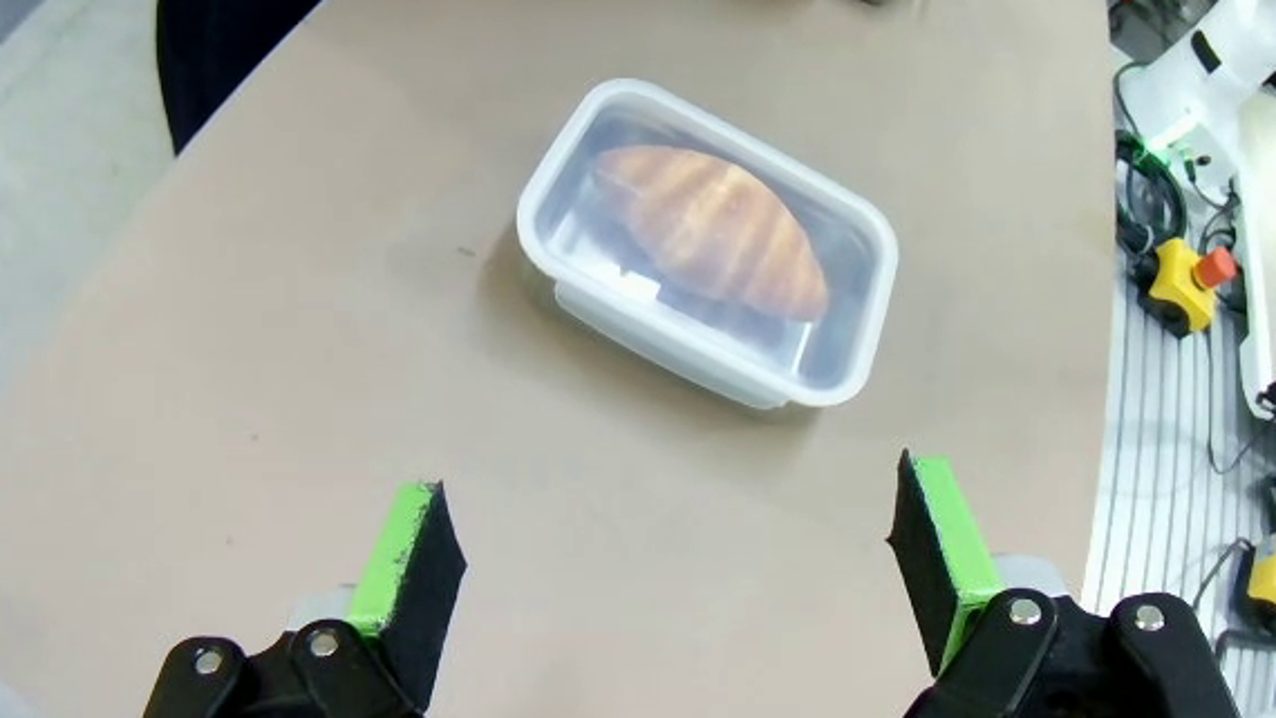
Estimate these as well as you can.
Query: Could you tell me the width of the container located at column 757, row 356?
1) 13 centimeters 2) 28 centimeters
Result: 1)
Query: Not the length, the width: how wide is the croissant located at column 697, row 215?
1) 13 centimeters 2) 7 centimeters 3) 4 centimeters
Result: 2)
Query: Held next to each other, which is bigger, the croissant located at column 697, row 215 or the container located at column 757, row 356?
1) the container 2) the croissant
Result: 1)
